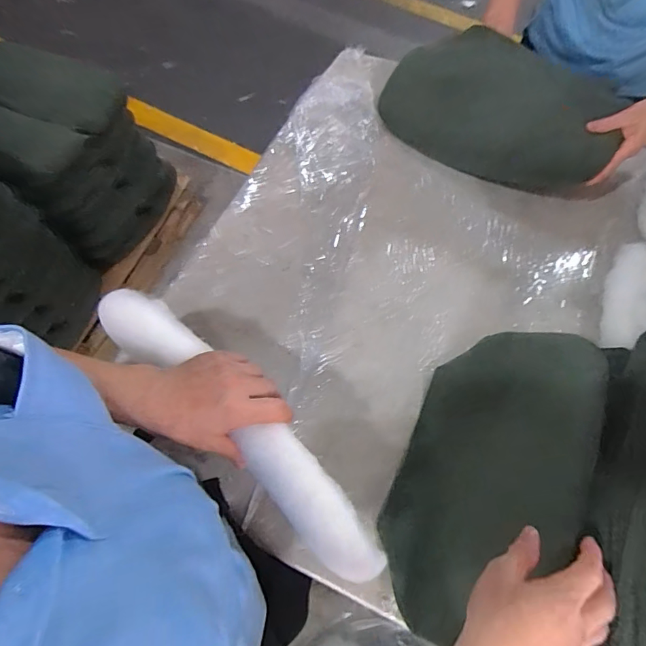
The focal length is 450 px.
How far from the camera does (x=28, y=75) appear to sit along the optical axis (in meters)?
1.189

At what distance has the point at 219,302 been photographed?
0.768 m

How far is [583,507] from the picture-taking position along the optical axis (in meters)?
0.536

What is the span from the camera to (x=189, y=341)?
516 millimetres

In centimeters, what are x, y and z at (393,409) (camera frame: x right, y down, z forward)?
(11.0, 13.4, 70.1)

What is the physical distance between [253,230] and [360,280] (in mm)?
218

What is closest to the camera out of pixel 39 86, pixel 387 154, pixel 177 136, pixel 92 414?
pixel 92 414

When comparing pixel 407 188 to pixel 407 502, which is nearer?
pixel 407 502

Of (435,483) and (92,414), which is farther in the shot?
(435,483)

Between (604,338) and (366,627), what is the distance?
2.975 ft

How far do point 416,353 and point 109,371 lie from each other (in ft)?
1.556

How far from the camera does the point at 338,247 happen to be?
32.18 inches

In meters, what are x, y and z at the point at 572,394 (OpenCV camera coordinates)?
(0.341, 0.097, 0.614)

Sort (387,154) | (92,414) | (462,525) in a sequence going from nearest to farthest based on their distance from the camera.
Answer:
(92,414) → (462,525) → (387,154)

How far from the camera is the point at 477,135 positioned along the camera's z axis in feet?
2.798

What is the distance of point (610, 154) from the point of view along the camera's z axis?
2.578 feet

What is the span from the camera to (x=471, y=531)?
59.1 centimetres

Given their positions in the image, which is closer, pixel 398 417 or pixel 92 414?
pixel 92 414

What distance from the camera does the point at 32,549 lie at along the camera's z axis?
0.225 meters

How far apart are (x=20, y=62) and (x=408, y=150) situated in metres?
1.063

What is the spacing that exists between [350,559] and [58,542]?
0.299 meters

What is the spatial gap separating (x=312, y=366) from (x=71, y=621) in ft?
1.751

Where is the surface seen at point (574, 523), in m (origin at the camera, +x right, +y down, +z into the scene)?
(0.298, 0.238, 0.532)
